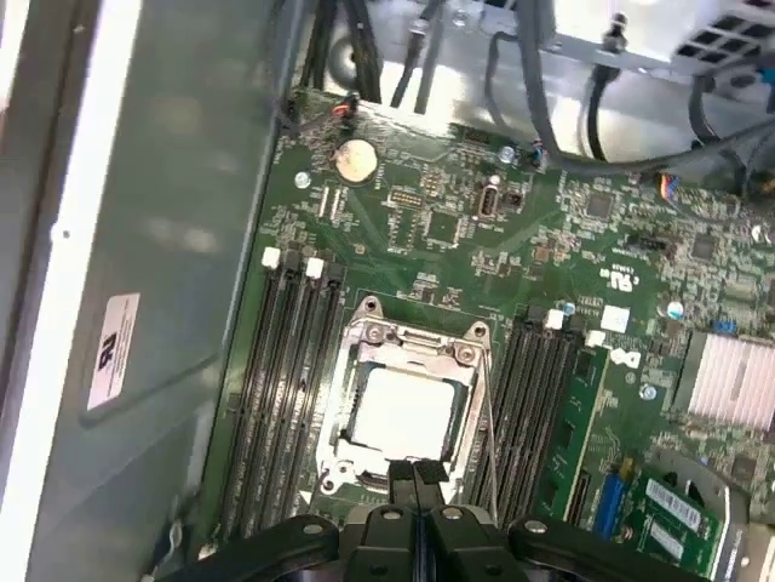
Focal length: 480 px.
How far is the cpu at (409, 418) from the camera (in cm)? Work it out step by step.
Actual size ≈ 4.5 cm
Edge pixels: (358, 407), (447, 426)
Size in the image = √((447 - 358)² + (426 - 407)²) = 91 px
Distance from the camera = focal length × actual size / size in the image = 480 × 4.5 / 91 = 23.7 cm
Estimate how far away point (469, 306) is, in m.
0.243
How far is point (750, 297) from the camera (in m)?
0.246
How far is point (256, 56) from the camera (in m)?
0.186
